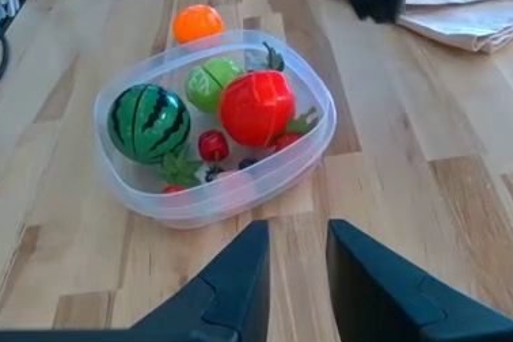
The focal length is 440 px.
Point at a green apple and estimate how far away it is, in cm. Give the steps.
Position in the image: (209, 78)
Endpoints: (194, 104), (226, 58)
Span in the image = sqrt((226 - 194)**2 + (104 - 58)**2) = 56 px
True span ~ 4.3 cm
Depth = focal length * true span / span in the image = 440 * 4.3 / 56 = 33.8 cm
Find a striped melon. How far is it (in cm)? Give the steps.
Position in the image: (149, 116)
Endpoints: (120, 151), (175, 95)
Span in the image = sqrt((175 - 120)**2 + (151 - 95)**2) = 78 px
True span ~ 5.5 cm
Depth = focal length * true span / span in the image = 440 * 5.5 / 78 = 31.0 cm
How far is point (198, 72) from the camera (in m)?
0.335
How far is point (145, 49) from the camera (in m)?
0.478
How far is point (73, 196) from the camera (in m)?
0.342
